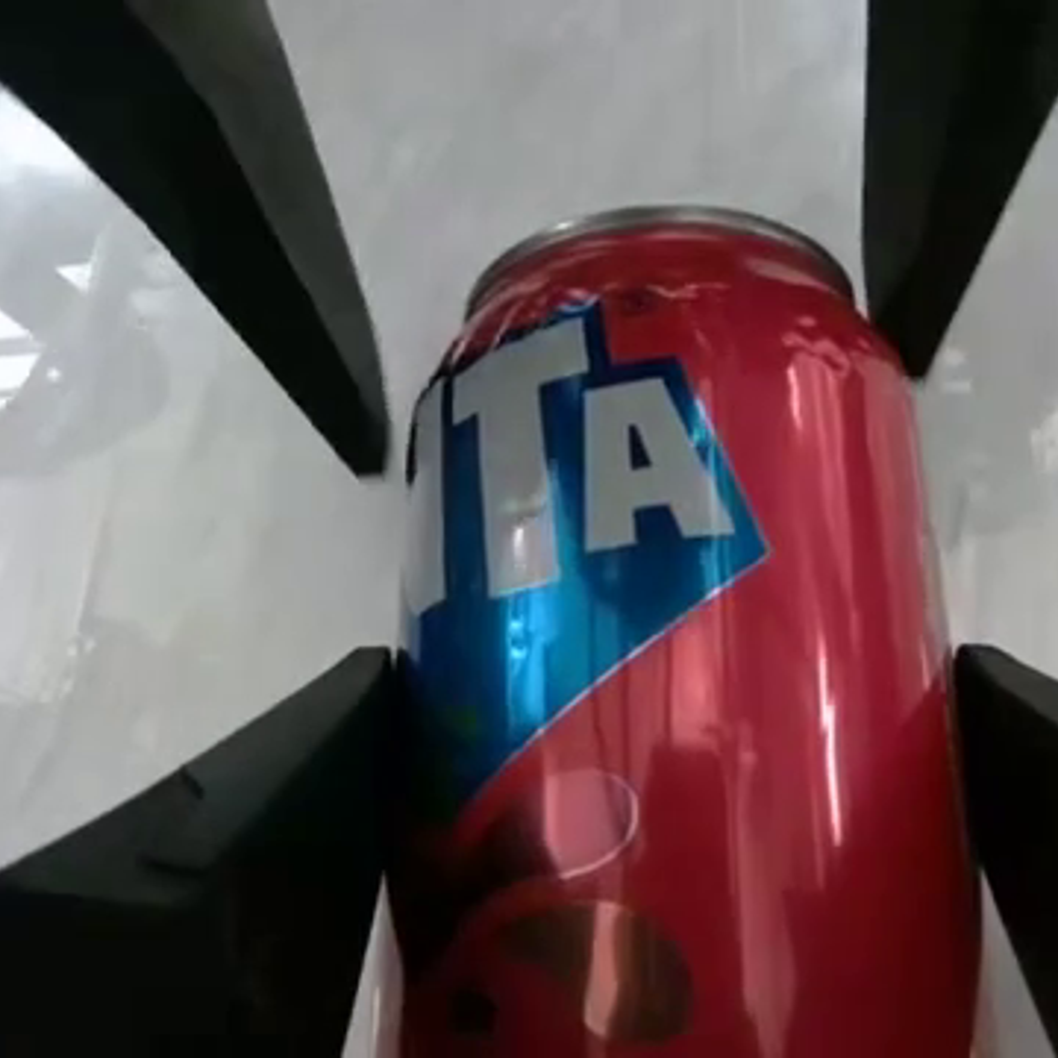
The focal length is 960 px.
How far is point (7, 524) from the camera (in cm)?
16.8
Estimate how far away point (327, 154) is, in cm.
18.3
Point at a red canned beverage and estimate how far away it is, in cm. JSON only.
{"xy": [683, 868], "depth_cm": 7.6}
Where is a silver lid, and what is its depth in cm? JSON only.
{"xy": [603, 224], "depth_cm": 10.3}
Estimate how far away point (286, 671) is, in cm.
15.1
